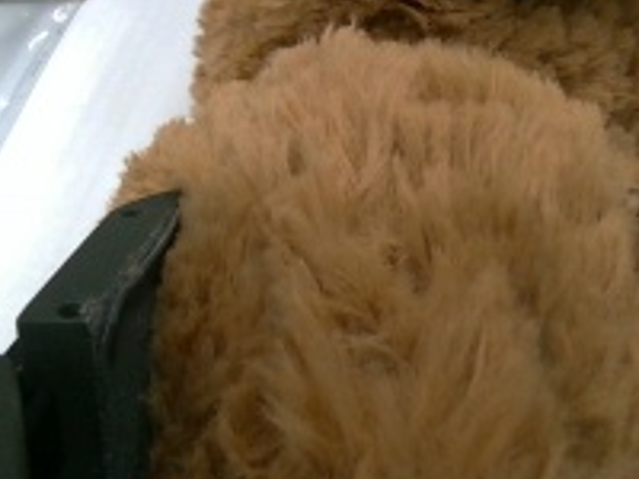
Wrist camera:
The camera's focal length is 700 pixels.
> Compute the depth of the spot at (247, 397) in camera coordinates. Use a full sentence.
The spot at (247, 397) lies at roughly 8.0 cm from the camera.
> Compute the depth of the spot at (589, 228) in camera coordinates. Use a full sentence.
The spot at (589, 228) lies at roughly 8.7 cm from the camera.
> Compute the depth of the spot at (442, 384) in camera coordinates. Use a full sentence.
The spot at (442, 384) lies at roughly 7.5 cm from the camera.
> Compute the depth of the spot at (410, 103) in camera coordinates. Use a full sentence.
The spot at (410, 103) lies at roughly 10.0 cm from the camera.
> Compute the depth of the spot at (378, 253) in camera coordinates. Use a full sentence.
The spot at (378, 253) lies at roughly 8.3 cm from the camera.
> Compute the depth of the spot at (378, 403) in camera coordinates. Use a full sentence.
The spot at (378, 403) lies at roughly 7.5 cm from the camera.
